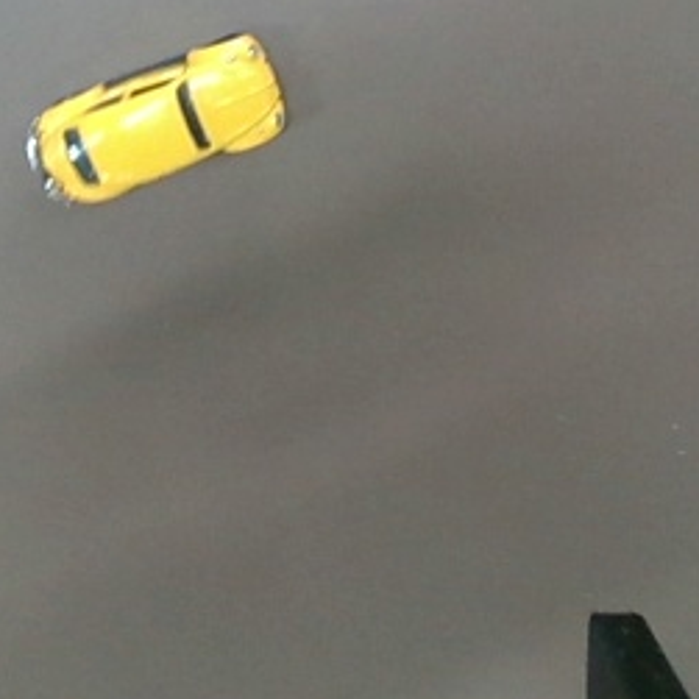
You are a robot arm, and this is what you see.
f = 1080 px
Q1. What size is the yellow beetle car at [143, 126] along its longest edge?
A1. 0.111 m

Q2. More than 0.03 m wide: is that true of the yellow beetle car at [143, 126]?
A2. yes

